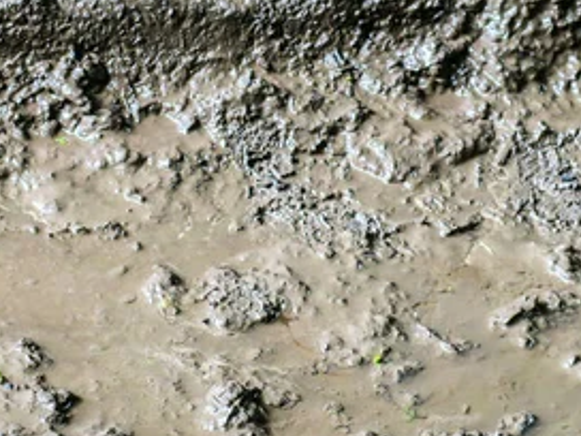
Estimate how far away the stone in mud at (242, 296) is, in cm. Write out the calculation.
Edge pixels: (199, 299), (284, 299)
True size ≈ 35.9 cm
Size in the image = 284 - 199 = 85 px
Focal length ≈ 1160 px
Depth = focal length · true size / size in the image = 1160 · 35.9 / 85 = 489.9 cm
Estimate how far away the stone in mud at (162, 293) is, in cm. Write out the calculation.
Edge pixels: (141, 284), (181, 310)
True size ≈ 20.2 cm
Size in the image = √((181 - 141)² + (310 - 284)²) = 48 px
Depth = focal length · true size / size in the image = 1160 · 20.2 / 48 = 488.2 cm
